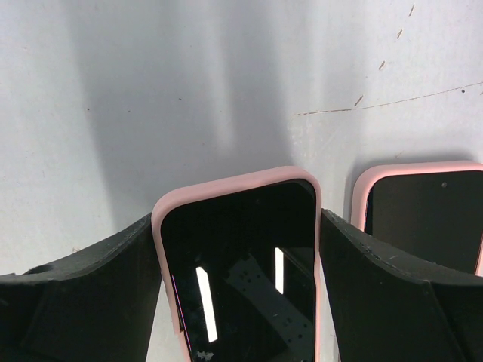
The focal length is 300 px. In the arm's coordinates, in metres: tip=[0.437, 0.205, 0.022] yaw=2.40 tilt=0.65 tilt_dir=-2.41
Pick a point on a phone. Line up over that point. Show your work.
Phone: at (237, 237)
Going straight down, the gripper lands at: (242, 216)
Offset right in the image ≈ -0.004 m
Offset up in the image ≈ -0.003 m
Image right, in the arm's axes = (cos(yaw), sin(yaw)) = (cos(2.40), sin(2.40)) = (-0.737, 0.675)
Image up, in the arm's axes = (-sin(yaw), cos(yaw)) = (-0.675, -0.737)
Move = offset right · image right + offset up · image up = -0.004 · (-0.737, 0.675) + (-0.003) · (-0.675, -0.737) = (0.005, 0.000) m
Target = tip + move = (0.437, 0.205) + (0.005, 0.000) = (0.442, 0.205) m
Distance to move = √(0.005² + 0.000²) = 0.005 m
Lined up before moving (within 0.02 m)? 0.005 < 0.02, so yes
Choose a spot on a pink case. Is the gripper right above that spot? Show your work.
Pink case: at (185, 195)
Going straight down, the gripper lands at: (242, 216)
Offset right in the image ≈ -0.025 m
Offset up in the image ≈ 0.017 m
Image right, in the arm's axes = (cos(yaw), sin(yaw)) = (cos(2.40), sin(2.40)) = (-0.737, 0.675)
Image up, in the arm's axes = (-sin(yaw), cos(yaw)) = (-0.675, -0.737)
Move = offset right · image right + offset up · image up = -0.025 · (-0.737, 0.675) + 0.017 · (-0.675, -0.737) = (0.007, -0.029) m
Target = tip + move = (0.437, 0.205) + (0.007, -0.029) = (0.444, 0.176) m
Distance to move = √(0.007² + (-0.029)²) = 0.030 m
Lined up (within 0.02 m)? 0.030 ≥ 0.02, so no
